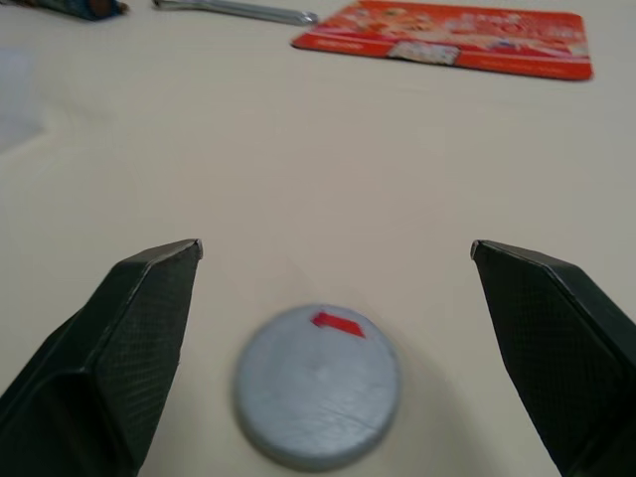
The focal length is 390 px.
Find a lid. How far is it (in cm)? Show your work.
Location: (318, 386)
Endpoints: (232, 388), (400, 388)
Size in the image = 400 - 232 = 168 px
Actual size ≈ 5.2 cm
Distance from the camera = focal length * actual size / size in the image = 390 * 5.2 / 168 = 12.1 cm
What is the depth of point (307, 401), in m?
0.113
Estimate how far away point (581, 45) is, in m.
0.429
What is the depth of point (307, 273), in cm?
16.1
